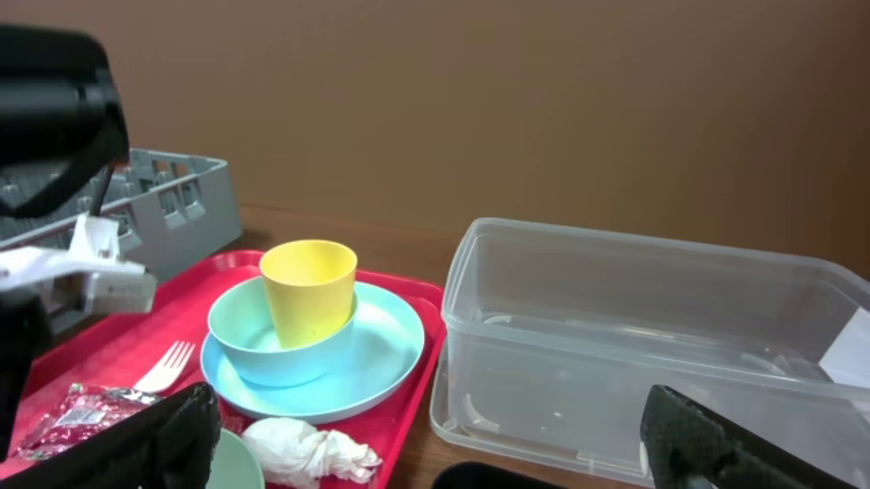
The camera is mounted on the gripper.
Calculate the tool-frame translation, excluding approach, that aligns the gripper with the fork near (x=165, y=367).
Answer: 21.6 centimeters left / 16.7 centimeters down
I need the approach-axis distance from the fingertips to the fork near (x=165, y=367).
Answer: 20.6 centimeters
